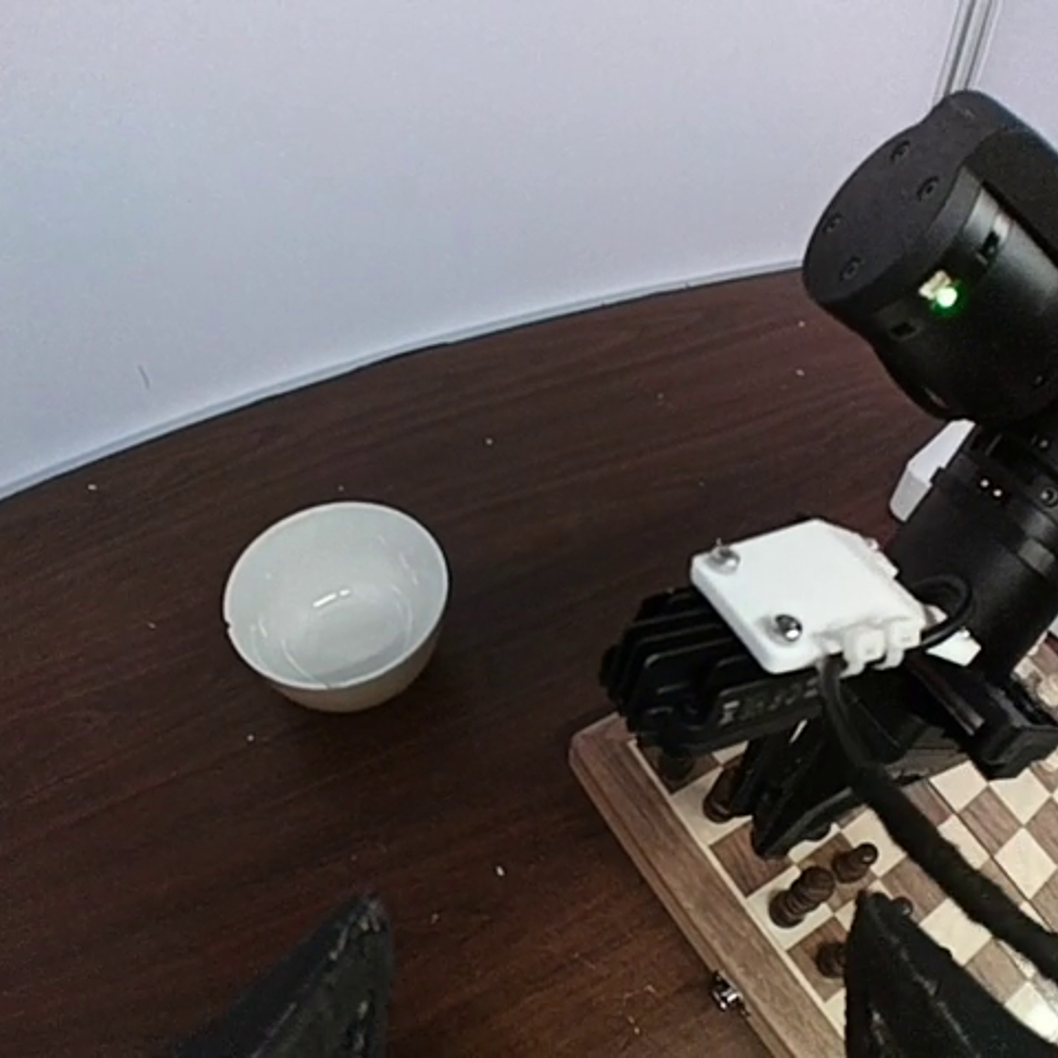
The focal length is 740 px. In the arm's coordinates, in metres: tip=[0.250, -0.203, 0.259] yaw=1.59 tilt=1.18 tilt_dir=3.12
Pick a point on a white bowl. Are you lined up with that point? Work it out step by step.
White bowl: at (336, 596)
Going straight down, the gripper lands at: (567, 1056)
Error right in the picture ≈ -0.141 m
Error up in the picture ≈ 0.226 m
Picture right, in the arm's axes = (cos(yaw), sin(yaw)) = (cos(1.59), sin(1.59)) = (-0.019, 1.000)
Picture up, in the arm's axes = (-sin(yaw), cos(yaw)) = (-1.000, -0.019)
Move = error right × picture right + error up × picture up = -0.141 × (-0.019, 1.000) + 0.226 × (-1.000, -0.019) = (-0.223, -0.145) m
Target = tip + move = (0.250, -0.203) + (-0.223, -0.145) = (0.027, -0.348) m
Distance to move = √((-0.223)² + (-0.145)²) = 0.266 m
Lined up (within 0.02 m)? 0.266 ≥ 0.02, so no
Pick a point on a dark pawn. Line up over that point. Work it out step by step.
Dark pawn: at (792, 904)
Going straight down, the gripper lands at: (567, 1056)
Error right in the picture ≈ 0.094 m
Error up in the picture ≈ 0.062 m
Picture right, in the arm's axes = (cos(yaw), sin(yaw)) = (cos(1.59), sin(1.59)) = (-0.019, 1.000)
Picture up, in the arm's axes = (-sin(yaw), cos(yaw)) = (-1.000, -0.019)
Move = error right × picture right + error up × picture up = 0.094 × (-0.019, 1.000) + 0.062 × (-1.000, -0.019) = (-0.064, 0.093) m
Target = tip + move = (0.250, -0.203) + (-0.064, 0.093) = (0.186, -0.110) m
Distance to move = √((-0.064)² + 0.093²) = 0.113 m
Lined up to begin with (within 0.02 m)? 0.113 ≥ 0.02, so no
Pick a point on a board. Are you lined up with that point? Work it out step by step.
Board: at (1026, 832)
Going straight down, the gripper lands at: (567, 1056)
Error right in the picture ≈ 0.235 m
Error up in the picture ≈ 0.095 m
Picture right, in the arm's axes = (cos(yaw), sin(yaw)) = (cos(1.59), sin(1.59)) = (-0.019, 1.000)
Picture up, in the arm's axes = (-sin(yaw), cos(yaw)) = (-1.000, -0.019)
Move = error right × picture right + error up × picture up = 0.235 × (-0.019, 1.000) + 0.095 × (-1.000, -0.019) = (-0.099, 0.233) m
Target = tip + move = (0.250, -0.203) + (-0.099, 0.233) = (0.151, 0.030) m
Distance to move = √((-0.099)² + 0.233²) = 0.253 m
Lined up (within 0.02 m)? 0.253 ≥ 0.02, so no
